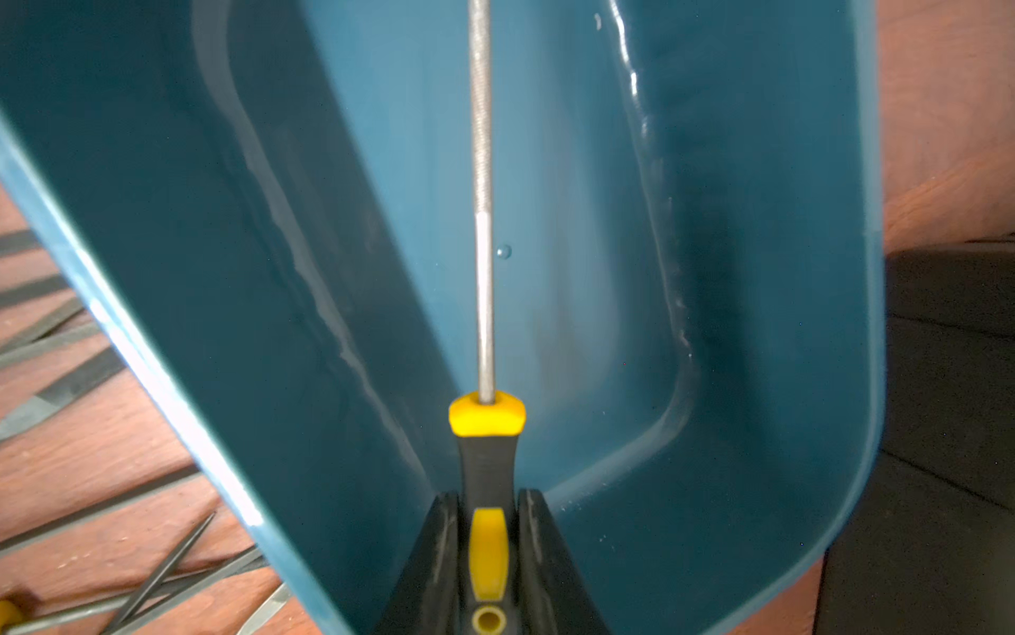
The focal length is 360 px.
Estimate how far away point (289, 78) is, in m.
0.104
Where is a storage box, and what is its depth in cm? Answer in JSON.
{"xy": [741, 275], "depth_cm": 12.2}
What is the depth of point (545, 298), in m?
0.139
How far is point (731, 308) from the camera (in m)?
0.130
